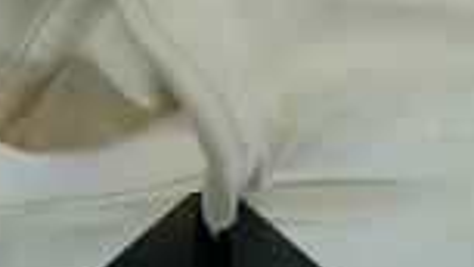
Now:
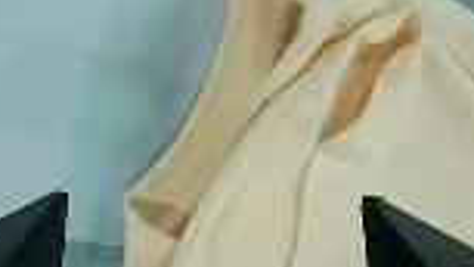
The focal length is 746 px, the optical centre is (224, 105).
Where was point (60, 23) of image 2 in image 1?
out of view
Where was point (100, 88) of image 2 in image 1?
out of view
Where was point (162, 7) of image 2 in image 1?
out of view
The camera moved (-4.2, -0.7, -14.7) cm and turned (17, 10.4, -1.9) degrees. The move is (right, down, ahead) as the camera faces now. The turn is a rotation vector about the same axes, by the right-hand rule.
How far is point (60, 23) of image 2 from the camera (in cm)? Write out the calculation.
Same point in image 1: out of view, so can't triangulate
Depth by eye ~ 26.2 cm
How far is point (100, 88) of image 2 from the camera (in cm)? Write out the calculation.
Same point in image 1: out of view, so can't triangulate
Depth by eye ~ 27.6 cm
